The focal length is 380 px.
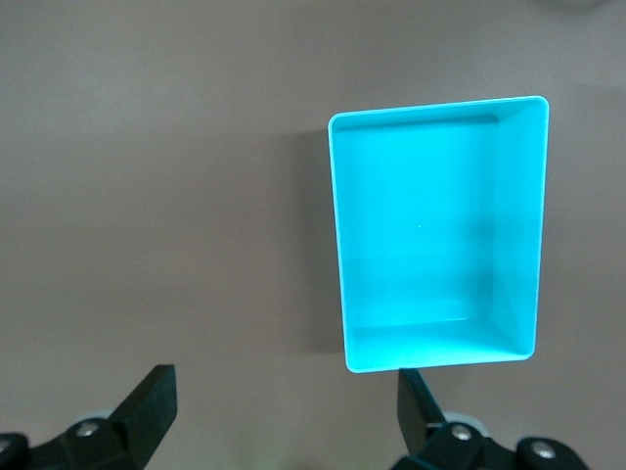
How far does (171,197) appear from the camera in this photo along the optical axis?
1.764 ft

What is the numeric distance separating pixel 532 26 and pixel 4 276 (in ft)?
2.703

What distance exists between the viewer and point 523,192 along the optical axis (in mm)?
468

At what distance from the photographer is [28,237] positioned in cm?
55.3

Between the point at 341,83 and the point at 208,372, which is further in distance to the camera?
the point at 208,372

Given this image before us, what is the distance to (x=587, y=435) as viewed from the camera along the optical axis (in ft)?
2.056

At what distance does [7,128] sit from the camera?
0.517 metres

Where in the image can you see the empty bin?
[342, 246]

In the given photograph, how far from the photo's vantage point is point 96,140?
20.46 inches

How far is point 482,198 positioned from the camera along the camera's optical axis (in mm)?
535

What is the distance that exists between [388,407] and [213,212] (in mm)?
419

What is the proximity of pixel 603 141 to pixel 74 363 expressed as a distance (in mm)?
856

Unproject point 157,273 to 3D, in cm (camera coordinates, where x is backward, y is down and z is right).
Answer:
(-56.5, 5.5, -23.6)

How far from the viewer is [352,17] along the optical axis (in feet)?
1.578

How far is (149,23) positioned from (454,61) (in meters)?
0.400

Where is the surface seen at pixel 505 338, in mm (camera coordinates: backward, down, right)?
(-527, 142, 266)

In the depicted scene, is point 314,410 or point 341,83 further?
point 314,410

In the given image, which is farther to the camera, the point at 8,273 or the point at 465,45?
the point at 8,273
